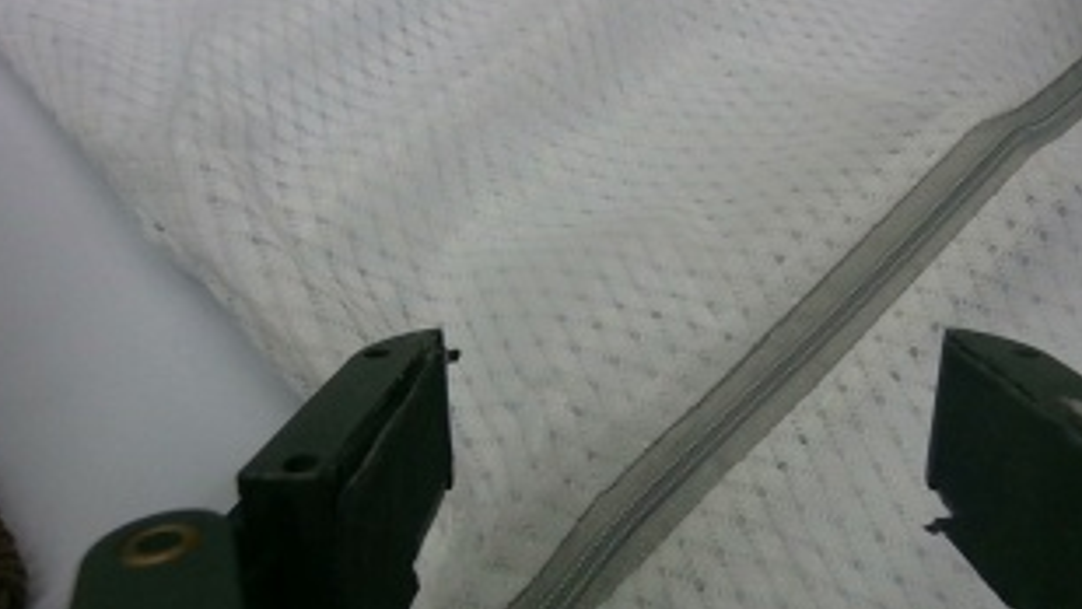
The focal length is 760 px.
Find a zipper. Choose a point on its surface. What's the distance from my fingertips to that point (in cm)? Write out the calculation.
Where the fingertips would meet: pixel (698, 376), depth ~ 11.4 cm
Zipper: pixel (709, 439), depth ~ 14.0 cm
Ahead = object depth - fingertip depth = 14.0 - 11.4 = 2.6 cm
Right of the fingertips ~ 0.4 cm
Down from the fingertips ~ 1.3 cm
Straight-line distance = sqrt(ahead**2 + right**2 + down**2) = sqrt(2.6**2 + 0.4**2 + 1.3**2) = 2.9 cm
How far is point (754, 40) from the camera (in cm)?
20.3
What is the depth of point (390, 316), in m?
0.153
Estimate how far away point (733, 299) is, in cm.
15.4
